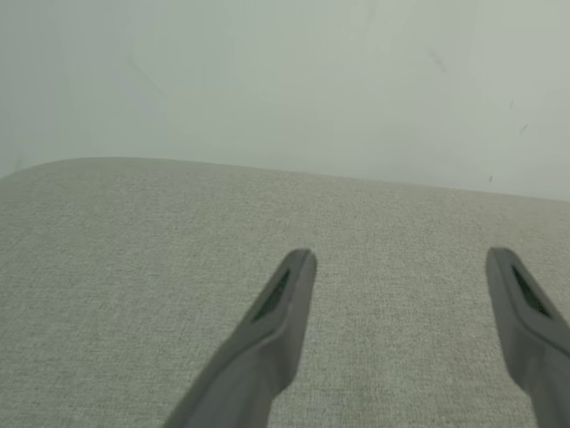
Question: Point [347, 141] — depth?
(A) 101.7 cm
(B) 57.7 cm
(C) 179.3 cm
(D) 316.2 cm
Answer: (B) 57.7 cm

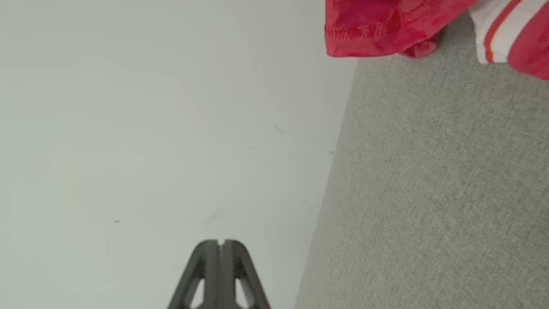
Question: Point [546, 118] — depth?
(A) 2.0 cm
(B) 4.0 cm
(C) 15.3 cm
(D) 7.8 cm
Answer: (C) 15.3 cm

